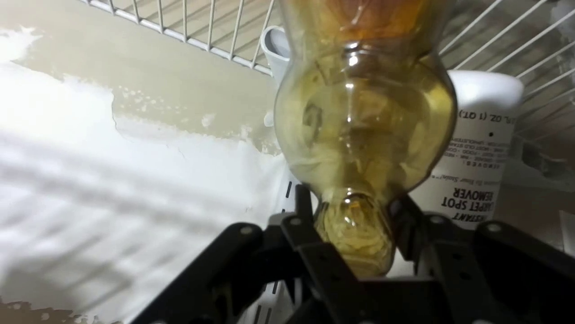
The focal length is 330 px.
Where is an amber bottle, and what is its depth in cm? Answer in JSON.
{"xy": [363, 111], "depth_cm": 13.2}
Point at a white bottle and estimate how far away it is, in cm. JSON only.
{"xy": [475, 144], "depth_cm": 25.8}
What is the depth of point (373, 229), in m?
0.138
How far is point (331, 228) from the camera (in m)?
0.141
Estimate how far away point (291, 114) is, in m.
0.147
